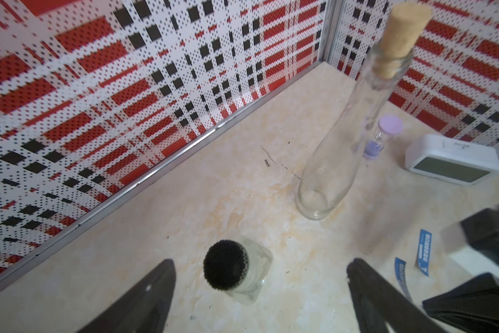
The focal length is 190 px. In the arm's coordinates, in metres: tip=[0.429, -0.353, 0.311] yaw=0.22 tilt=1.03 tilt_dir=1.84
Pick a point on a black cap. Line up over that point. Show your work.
Black cap: at (225, 267)
Where the gripper would land: (274, 283)
Error right in the picture ≈ -0.025 m
Error up in the picture ≈ 0.003 m
Picture right, in the arm's axes = (cos(yaw), sin(yaw)) = (cos(0.22), sin(0.22)) = (0.976, 0.218)
Picture up, in the arm's axes = (-sin(yaw), cos(yaw)) = (-0.218, 0.976)
Move = error right · picture right + error up · picture up = -0.025 · (0.976, 0.218) + 0.003 · (-0.218, 0.976) = (-0.025, -0.003) m
New position = tip + move = (0.429, -0.353) + (-0.025, -0.003) = (0.404, -0.356) m
Distance to move = √((-0.025)² + (-0.003)²) = 0.025 m
Lined up to begin with (within 0.02 m)? 0.025 ≥ 0.02, so no
